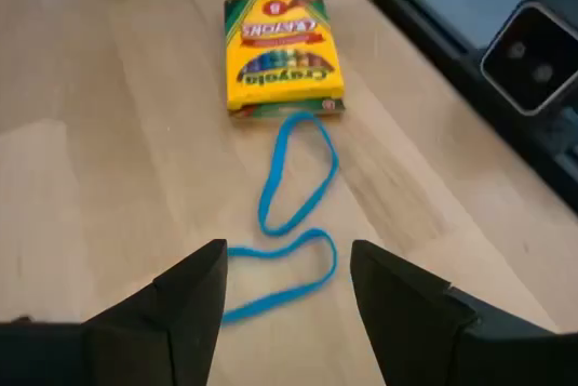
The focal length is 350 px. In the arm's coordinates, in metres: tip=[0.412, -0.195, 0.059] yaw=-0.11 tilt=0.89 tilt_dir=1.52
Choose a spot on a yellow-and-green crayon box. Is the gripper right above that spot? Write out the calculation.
Yellow-and-green crayon box: at (283, 56)
Where the gripper would land: (289, 303)
Error right in the picture: about 0.004 m
Error up in the picture: about 0.151 m
Picture right, in the arm's axes = (cos(yaw), sin(yaw)) = (cos(-0.11), sin(-0.11)) = (0.994, -0.110)
Picture up, in the arm's axes = (-sin(yaw), cos(yaw)) = (0.110, 0.994)
Move = error right * picture right + error up * picture up = 0.004 * (0.994, -0.110) + 0.151 * (0.110, 0.994) = (0.021, 0.150) m
New position = tip + move = (0.412, -0.195) + (0.021, 0.150) = (0.433, -0.045) m
Distance to move = sqrt(0.021^2 + 0.150^2) = 0.151 m
Lined up (within 0.02 m)? 0.151 >= 0.02, so no
